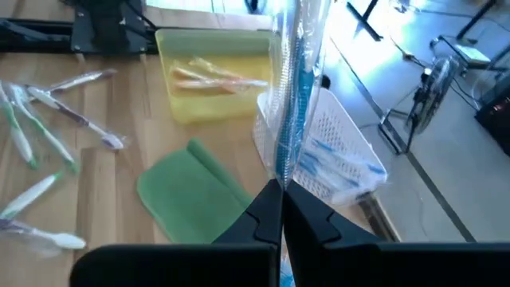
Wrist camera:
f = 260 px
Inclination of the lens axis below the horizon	52 degrees
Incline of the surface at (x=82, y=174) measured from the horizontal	0 degrees
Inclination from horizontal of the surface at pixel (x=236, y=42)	63 degrees
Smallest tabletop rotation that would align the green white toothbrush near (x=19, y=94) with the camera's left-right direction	45 degrees
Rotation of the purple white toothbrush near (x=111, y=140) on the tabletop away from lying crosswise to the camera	28 degrees
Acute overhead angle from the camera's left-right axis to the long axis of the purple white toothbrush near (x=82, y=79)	45 degrees
